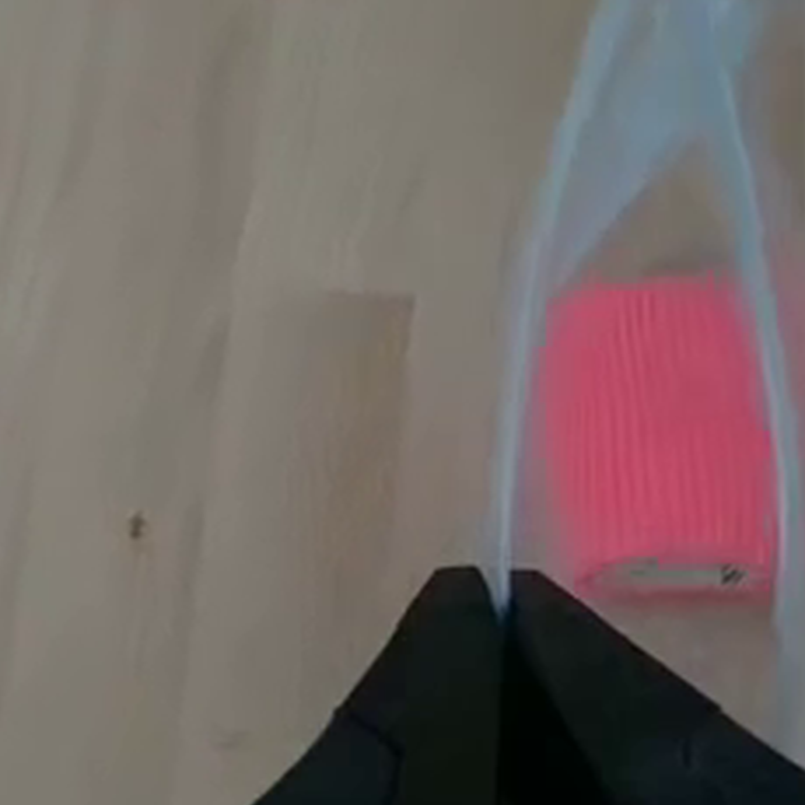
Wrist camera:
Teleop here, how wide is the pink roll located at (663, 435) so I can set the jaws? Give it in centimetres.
~4.9 centimetres

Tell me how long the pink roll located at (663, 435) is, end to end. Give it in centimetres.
~7.1 centimetres

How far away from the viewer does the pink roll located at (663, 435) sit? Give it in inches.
~9.4 inches

